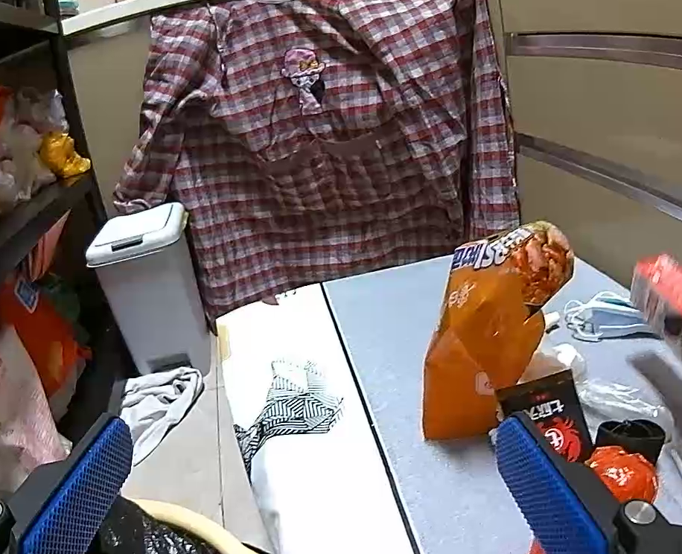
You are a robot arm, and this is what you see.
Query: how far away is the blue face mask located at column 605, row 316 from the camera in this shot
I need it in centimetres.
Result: 44.4 cm.
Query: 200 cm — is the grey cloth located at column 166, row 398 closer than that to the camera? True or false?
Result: True.
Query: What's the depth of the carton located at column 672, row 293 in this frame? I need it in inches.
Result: 12.5 in.
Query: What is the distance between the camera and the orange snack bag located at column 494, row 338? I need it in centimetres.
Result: 30.4 cm.
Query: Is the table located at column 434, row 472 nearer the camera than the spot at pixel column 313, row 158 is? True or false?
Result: True.
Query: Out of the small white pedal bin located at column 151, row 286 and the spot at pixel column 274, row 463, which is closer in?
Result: The spot at pixel column 274, row 463.
